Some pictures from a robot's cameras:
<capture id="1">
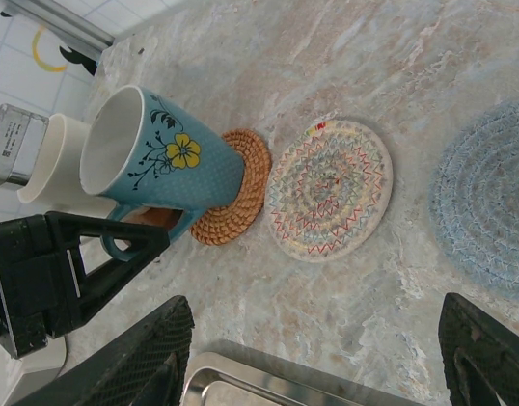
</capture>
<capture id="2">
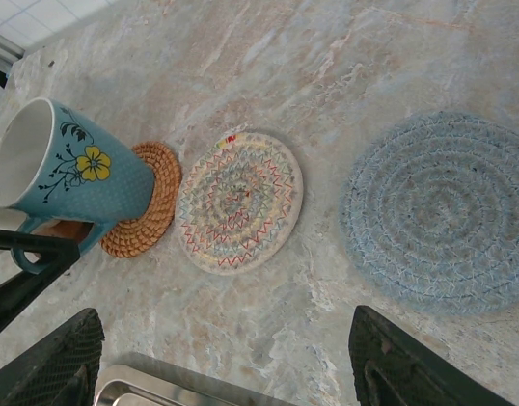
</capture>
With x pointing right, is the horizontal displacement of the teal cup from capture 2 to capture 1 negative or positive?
positive
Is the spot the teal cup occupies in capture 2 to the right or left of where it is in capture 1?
left
